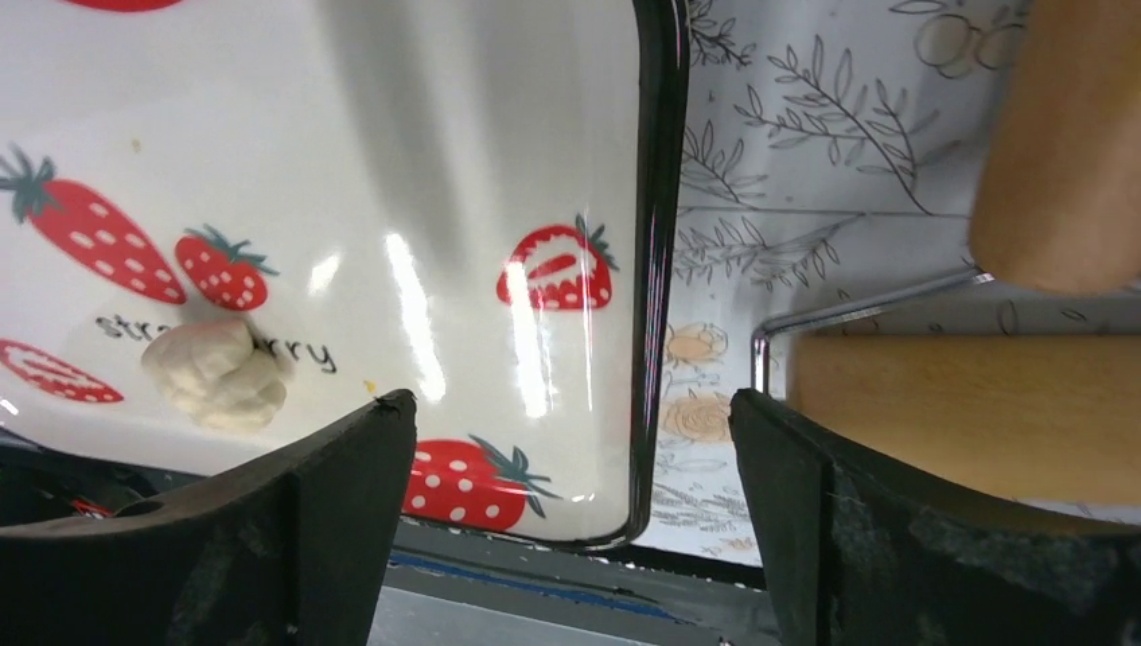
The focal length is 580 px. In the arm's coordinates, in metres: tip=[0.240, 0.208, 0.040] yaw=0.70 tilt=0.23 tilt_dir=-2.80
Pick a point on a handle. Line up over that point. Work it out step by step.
Handle: pixel (1055, 222)
Spot straight below the gripper: (597, 311)
Gap right in the picture ≈ 0.082 m
Gap up in the picture ≈ 0.063 m
Picture right, in the arm's axes = (cos(yaw), sin(yaw)) = (cos(0.70), sin(0.70)) = (0.765, 0.644)
Picture up, in the arm's axes = (-sin(yaw), cos(yaw)) = (-0.644, 0.765)
Move = gap right · picture right + gap up · picture up = 0.082 · (0.765, 0.644) + 0.063 · (-0.644, 0.765) = (0.022, 0.101) m
Goal = tip + move = (0.240, 0.208) + (0.022, 0.101) = (0.262, 0.309) m
Distance to move = √(0.022² + 0.101²) = 0.103 m
Lined up before the move (within 0.02 m)? 0.103 ≥ 0.02, so no
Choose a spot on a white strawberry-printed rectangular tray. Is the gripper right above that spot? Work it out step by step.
White strawberry-printed rectangular tray: pixel (370, 175)
Spot straight below the gripper: (597, 311)
Gap right in the picture ≈ -0.062 m
Gap up in the picture ≈ 0.039 m
Picture right, in the arm's axes = (cos(yaw), sin(yaw)) = (cos(0.70), sin(0.70)) = (0.765, 0.644)
Picture up, in the arm's axes = (-sin(yaw), cos(yaw)) = (-0.644, 0.765)
Move = gap right · picture right + gap up · picture up = -0.062 · (0.765, 0.644) + 0.039 · (-0.644, 0.765) = (-0.073, -0.010) m
Goal = tip + move = (0.240, 0.208) + (-0.073, -0.010) = (0.167, 0.198) m
Distance to move = √((-0.073)² + (-0.010)²) = 0.074 m
Lined up (within 0.02 m)? 0.074 ≥ 0.02, so no
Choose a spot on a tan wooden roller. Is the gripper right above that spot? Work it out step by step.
Tan wooden roller: pixel (1008, 411)
Spot straight below the gripper: (597, 311)
Gap right in the picture ≈ 0.098 m
Gap up in the picture ≈ 0.014 m, ignoring height (the point only appears below the landing spot because of the viewpoint)
Picture right, in the arm's axes = (cos(yaw), sin(yaw)) = (cos(0.70), sin(0.70)) = (0.765, 0.644)
Picture up, in the arm's axes = (-sin(yaw), cos(yaw)) = (-0.644, 0.765)
Move = gap right · picture right + gap up · picture up = 0.098 · (0.765, 0.644) + 0.014 · (-0.644, 0.765) = (0.066, 0.074) m
Goal = tip + move = (0.240, 0.208) + (0.066, 0.074) = (0.306, 0.282) m
Distance to move = √(0.066² + 0.074²) = 0.099 m
Lined up (within 0.02 m)? 0.099 ≥ 0.02, so no
